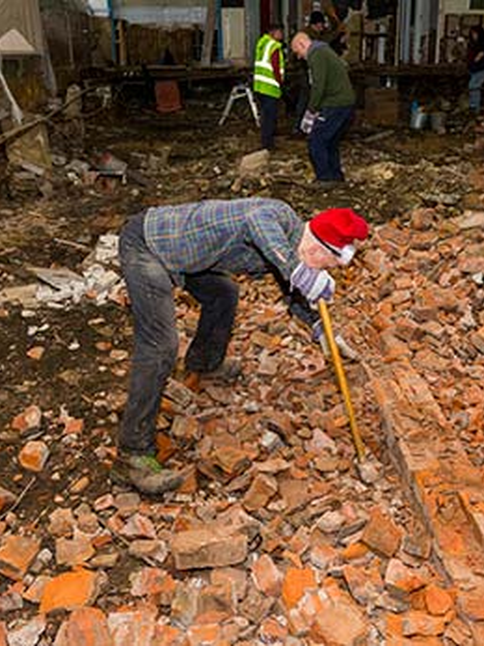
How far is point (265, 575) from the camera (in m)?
2.891
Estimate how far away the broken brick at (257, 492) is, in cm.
344.7
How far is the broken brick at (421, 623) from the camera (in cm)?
265.8
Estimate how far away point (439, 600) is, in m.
2.734
